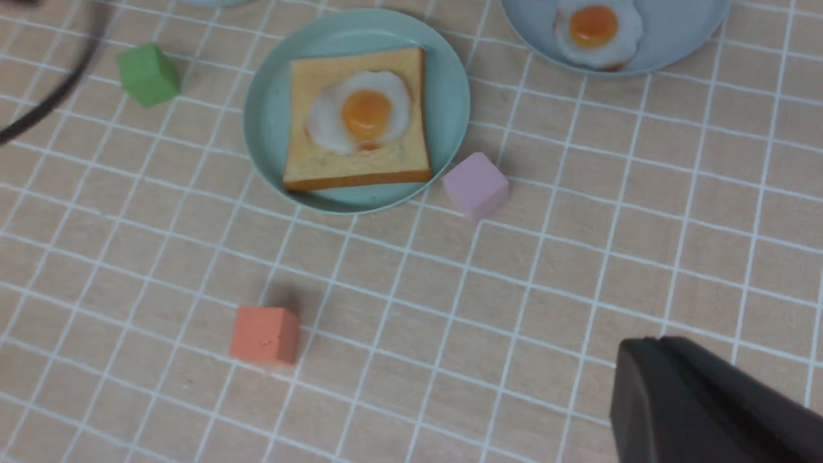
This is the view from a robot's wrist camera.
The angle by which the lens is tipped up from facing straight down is 20°.
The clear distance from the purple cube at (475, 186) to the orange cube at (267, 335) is 140mm.
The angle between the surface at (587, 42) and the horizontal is 16°.
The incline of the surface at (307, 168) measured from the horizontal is 1°.
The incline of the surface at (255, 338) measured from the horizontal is 2°.
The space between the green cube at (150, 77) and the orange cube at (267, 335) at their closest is 214mm.
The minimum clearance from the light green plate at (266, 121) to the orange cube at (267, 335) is 86mm.
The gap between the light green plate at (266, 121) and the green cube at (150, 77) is 69mm.
